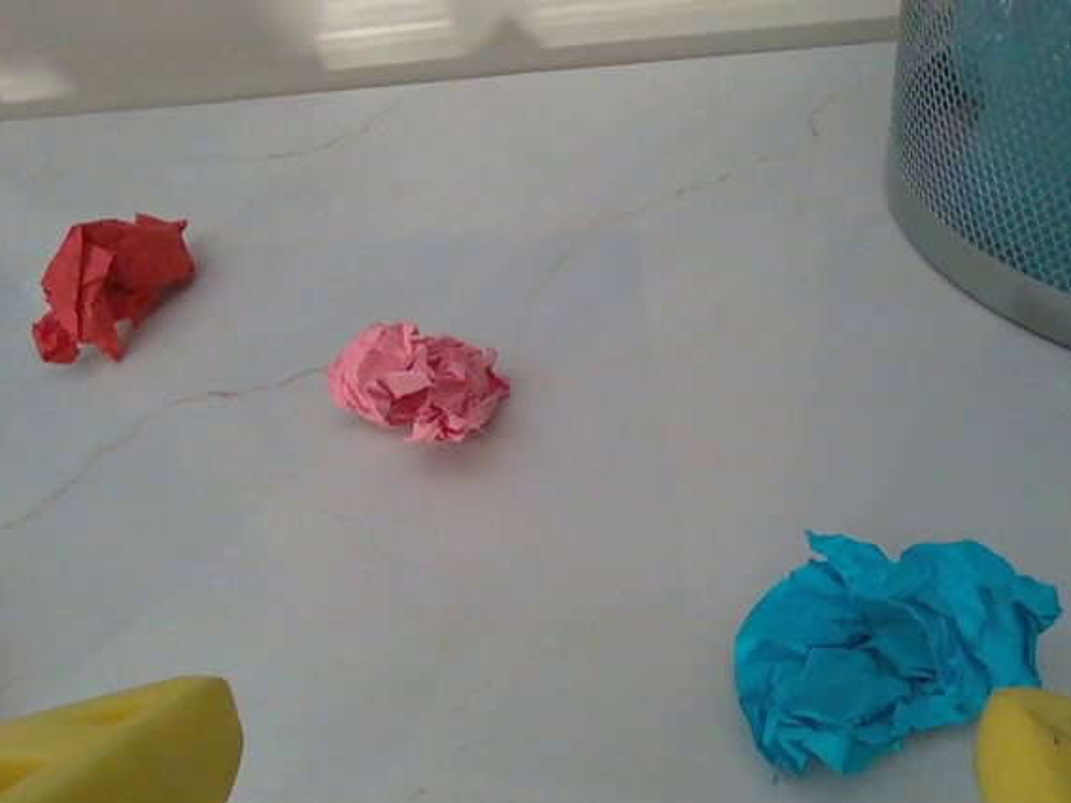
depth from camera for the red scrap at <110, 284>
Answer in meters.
0.274 meters.
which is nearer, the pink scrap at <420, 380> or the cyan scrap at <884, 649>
The cyan scrap.
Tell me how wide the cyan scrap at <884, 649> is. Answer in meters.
0.039 meters.
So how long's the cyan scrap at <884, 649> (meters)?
0.058 meters.
